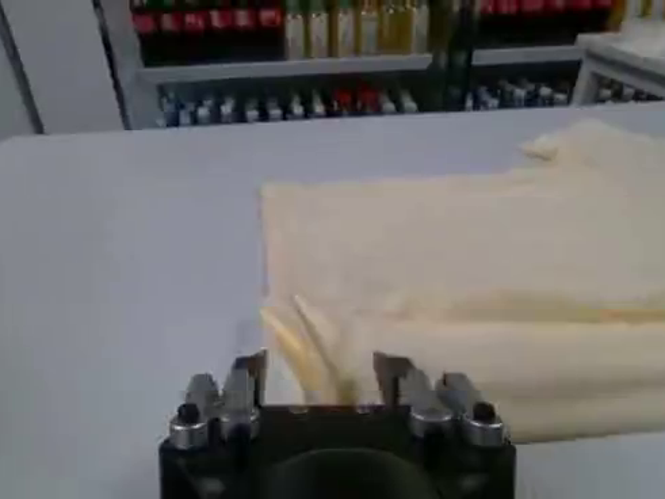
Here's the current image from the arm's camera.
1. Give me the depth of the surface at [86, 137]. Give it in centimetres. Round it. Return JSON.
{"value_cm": 61}
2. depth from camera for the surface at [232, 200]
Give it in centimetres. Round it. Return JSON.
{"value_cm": 46}
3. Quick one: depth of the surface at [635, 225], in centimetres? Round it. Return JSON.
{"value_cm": 42}
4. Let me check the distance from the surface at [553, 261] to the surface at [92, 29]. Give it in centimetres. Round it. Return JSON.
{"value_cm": 200}
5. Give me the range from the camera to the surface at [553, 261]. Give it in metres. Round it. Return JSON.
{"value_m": 0.38}
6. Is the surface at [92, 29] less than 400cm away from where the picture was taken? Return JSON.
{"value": true}
